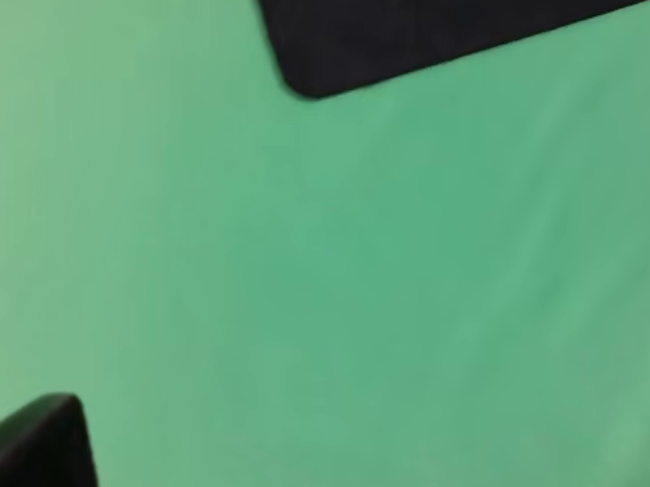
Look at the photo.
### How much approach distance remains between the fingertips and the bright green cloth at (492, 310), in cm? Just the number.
28.9

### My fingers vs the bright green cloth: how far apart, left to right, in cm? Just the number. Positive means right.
4.3

